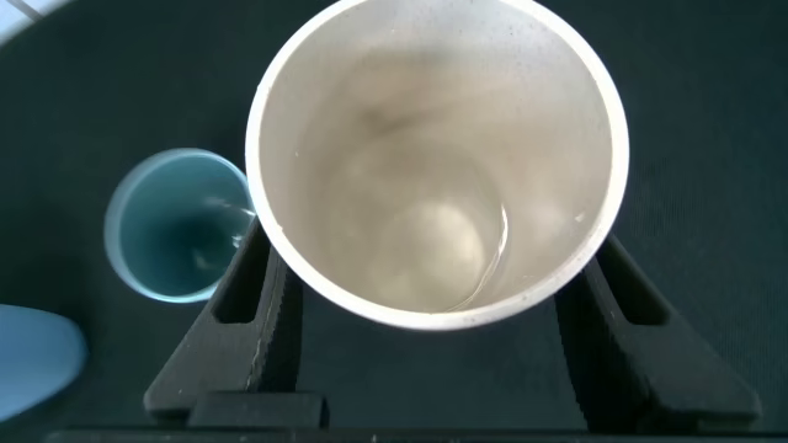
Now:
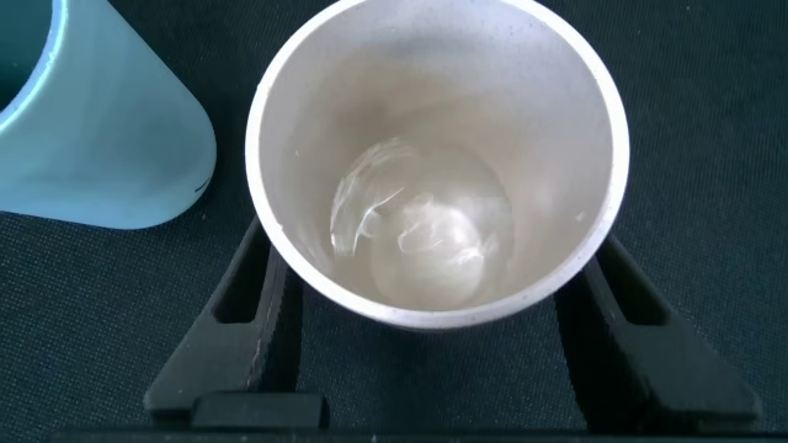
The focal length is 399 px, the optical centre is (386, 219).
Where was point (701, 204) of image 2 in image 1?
[626, 245]
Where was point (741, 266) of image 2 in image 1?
[658, 285]
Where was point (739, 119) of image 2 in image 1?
[649, 183]
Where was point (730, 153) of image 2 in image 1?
[644, 207]
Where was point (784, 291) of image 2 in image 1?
[689, 300]
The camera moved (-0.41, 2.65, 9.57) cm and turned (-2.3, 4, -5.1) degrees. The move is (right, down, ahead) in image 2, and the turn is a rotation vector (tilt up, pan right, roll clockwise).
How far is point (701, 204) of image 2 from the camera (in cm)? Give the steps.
Same point in image 1: (626, 245)
Lens distortion: small
Corrected for the turn = (626, 245) rotated by (2.3, -4, 5.1) degrees = (587, 247)
Parallax in x = 587 - 701 = -114 px
Pixels from centre = 587 - 386 = 201 px
Depth = (focal length × move right - pixels from centre × move ahead) / parallax = (399 × (-0.41) - 201 × 9.57) / (-114) = (-163.59 - 1923.57) / (-114) = -2087.16 / (-114) = 18.3 cm
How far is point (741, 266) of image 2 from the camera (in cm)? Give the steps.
Same point in image 1: (658, 285)
Lens distortion: small
Corrected for the turn = (658, 285) rotated by (2.3, -4, 5.1) degrees = (612, 288)
Parallax in x = 612 - 741 = -129 px
Pixels from centre = 612 - 386 = 226 px
Depth = (focal length × move right - pixels from centre × move ahead) / parallax = (399 × (-0.41) - 226 × 9.57) / (-129) = (-163.59 - 2162.82) / (-129) = -2326.41 / (-129) = 18.0 cm
